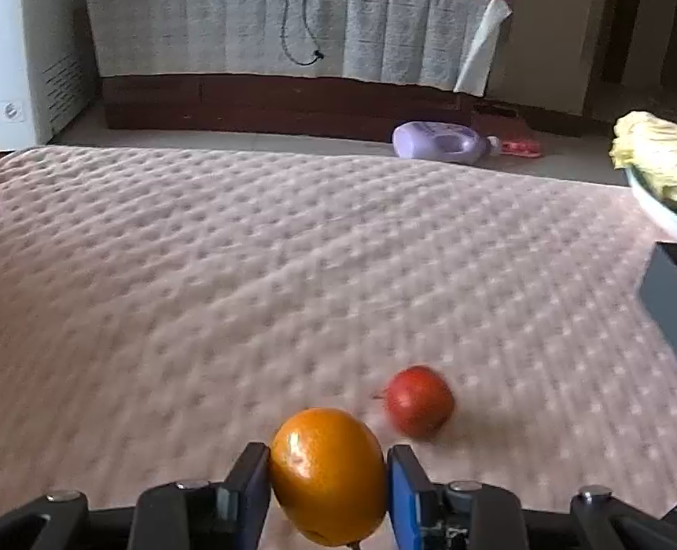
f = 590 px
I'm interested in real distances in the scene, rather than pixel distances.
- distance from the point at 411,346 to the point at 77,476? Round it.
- 18 centimetres
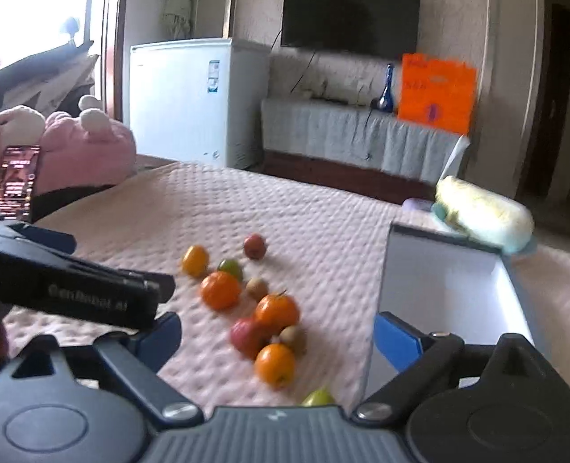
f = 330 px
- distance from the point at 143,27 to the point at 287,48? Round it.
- 114 centimetres
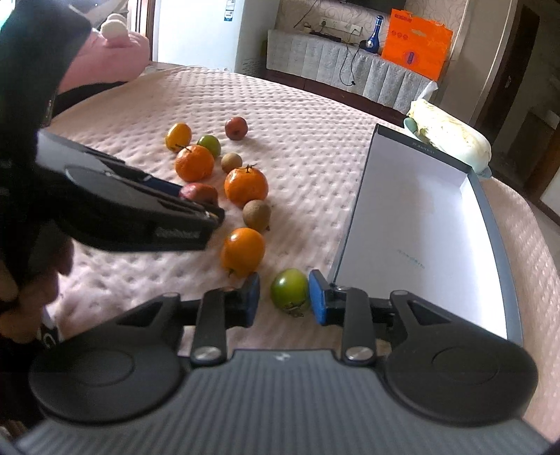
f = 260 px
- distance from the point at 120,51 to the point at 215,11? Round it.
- 151 centimetres
